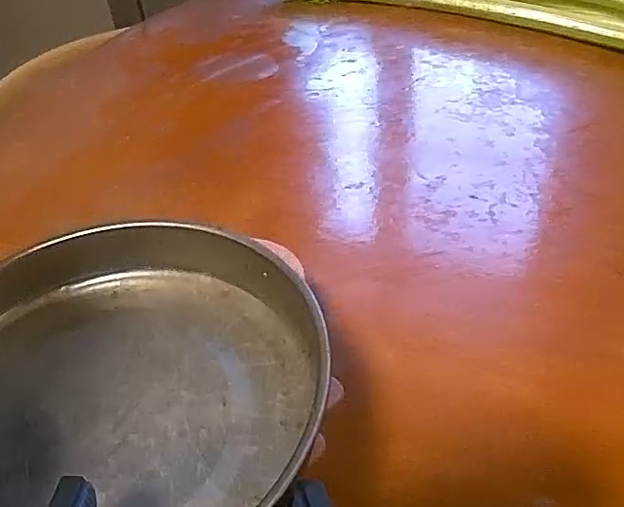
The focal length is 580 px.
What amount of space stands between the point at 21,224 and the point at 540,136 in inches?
11.63

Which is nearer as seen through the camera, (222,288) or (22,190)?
(222,288)

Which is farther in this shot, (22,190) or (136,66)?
(136,66)

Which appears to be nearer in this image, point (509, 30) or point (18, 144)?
point (18, 144)

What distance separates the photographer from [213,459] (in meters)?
0.139

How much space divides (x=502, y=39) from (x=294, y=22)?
0.568ft

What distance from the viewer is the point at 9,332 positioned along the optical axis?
17.6 centimetres

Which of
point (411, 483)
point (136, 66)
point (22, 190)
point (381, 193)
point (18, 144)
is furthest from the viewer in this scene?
point (136, 66)

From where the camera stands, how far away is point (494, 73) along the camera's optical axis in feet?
1.270

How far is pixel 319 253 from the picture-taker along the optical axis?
25.1cm

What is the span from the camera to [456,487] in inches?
6.63

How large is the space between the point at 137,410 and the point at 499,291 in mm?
151

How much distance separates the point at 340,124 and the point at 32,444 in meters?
0.249

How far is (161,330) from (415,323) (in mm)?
98

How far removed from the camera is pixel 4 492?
0.132 metres

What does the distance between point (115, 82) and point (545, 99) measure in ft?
0.996

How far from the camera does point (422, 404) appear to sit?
0.631ft

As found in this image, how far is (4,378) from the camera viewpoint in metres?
0.163

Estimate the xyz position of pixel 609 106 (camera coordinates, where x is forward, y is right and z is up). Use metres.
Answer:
(0.355, 0.206, 0.105)

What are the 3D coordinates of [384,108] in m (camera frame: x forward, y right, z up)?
(0.347, 0.046, 0.088)

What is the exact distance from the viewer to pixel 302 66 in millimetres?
400

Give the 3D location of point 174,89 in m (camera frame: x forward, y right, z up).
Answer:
(0.387, -0.091, 0.116)

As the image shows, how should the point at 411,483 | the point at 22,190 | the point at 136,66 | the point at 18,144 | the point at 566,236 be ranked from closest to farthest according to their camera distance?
the point at 411,483 < the point at 566,236 < the point at 22,190 < the point at 18,144 < the point at 136,66
